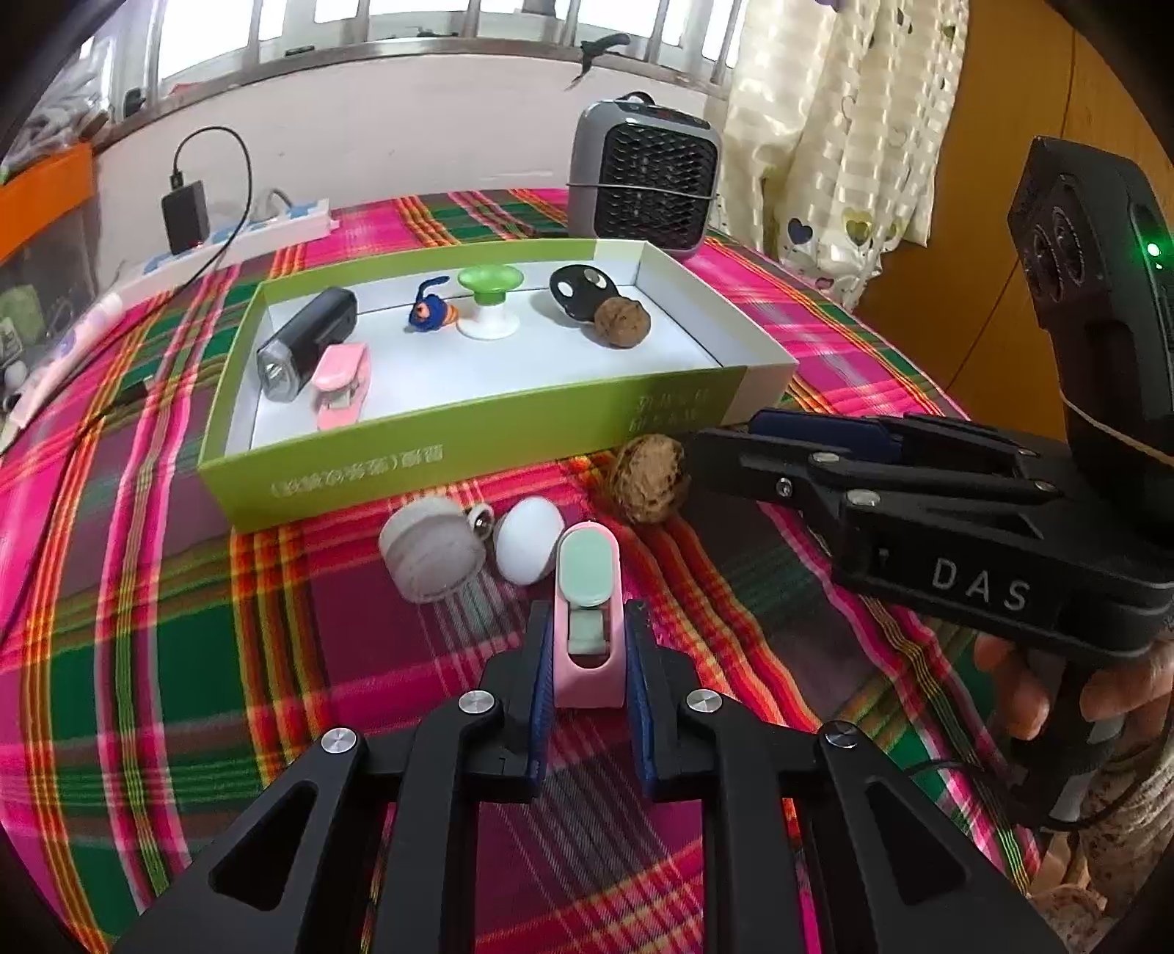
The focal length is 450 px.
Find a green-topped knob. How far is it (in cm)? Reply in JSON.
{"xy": [488, 297], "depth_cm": 20.2}
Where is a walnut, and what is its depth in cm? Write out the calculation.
Position in the image: (649, 477)
Endpoints: (628, 521), (667, 435)
Span in the image = √((667 - 628)² + (521 - 435)²) = 94 px
Physical span ≈ 3.0 cm
Depth = focal length · physical span / span in the image = 450 · 3.0 / 94 = 14.4 cm
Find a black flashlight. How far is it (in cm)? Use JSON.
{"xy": [303, 340], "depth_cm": 15.8}
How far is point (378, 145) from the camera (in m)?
0.379
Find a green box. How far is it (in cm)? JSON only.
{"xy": [469, 448], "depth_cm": 14.2}
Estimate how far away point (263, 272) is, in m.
0.256
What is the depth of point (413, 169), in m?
0.427
